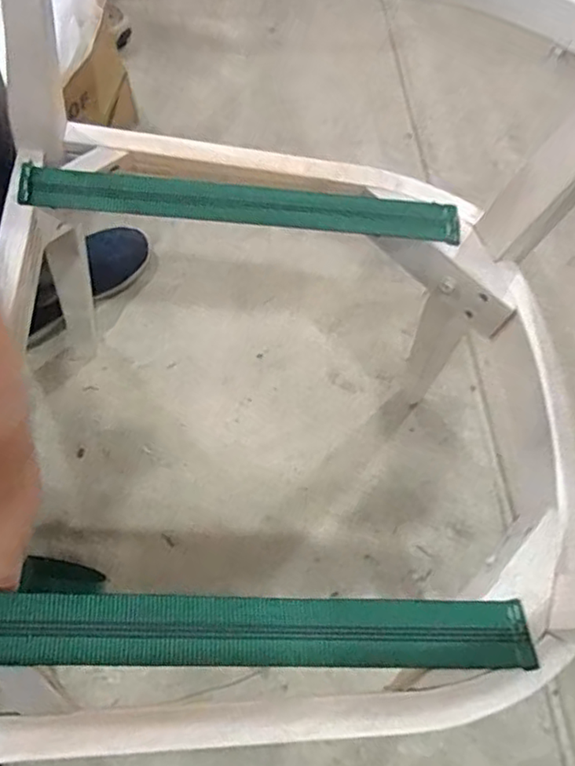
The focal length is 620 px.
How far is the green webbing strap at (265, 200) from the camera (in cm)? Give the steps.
Edges: (19, 184), (460, 226)
Real size ≈ 40.3 cm
Size in the image = √((460 − 19)² + (226 − 184)²) = 443 px
Depth = focal length × real size / size in the image = 620 × 40.3 / 443 = 56.4 cm
